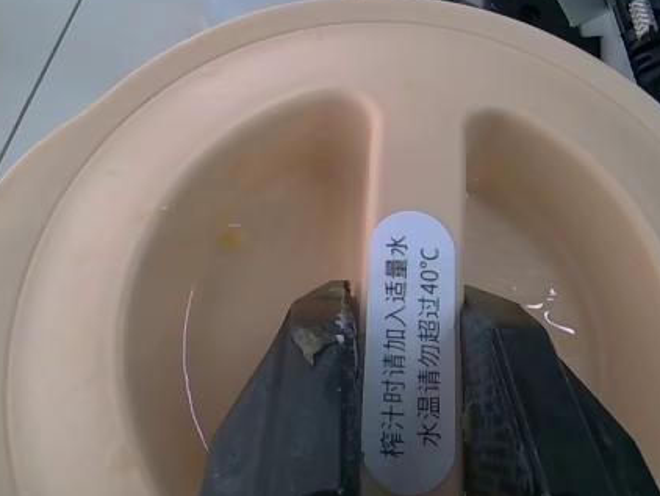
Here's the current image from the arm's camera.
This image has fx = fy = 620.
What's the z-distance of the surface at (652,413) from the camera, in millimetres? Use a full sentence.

The surface at (652,413) appears at a camera distance of 103 mm.

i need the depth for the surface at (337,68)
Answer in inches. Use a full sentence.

From the lens, the surface at (337,68) is about 4.7 in away.

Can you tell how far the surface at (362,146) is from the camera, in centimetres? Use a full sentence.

From the viewpoint of this photo, the surface at (362,146) is 11.7 cm away.

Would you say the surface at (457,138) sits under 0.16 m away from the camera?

yes

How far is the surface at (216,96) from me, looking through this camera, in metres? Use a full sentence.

From where the picture was taken, the surface at (216,96) is about 0.118 m away.

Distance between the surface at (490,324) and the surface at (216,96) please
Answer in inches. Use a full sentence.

A straight line from the surface at (490,324) to the surface at (216,96) would be 2.6 in long.

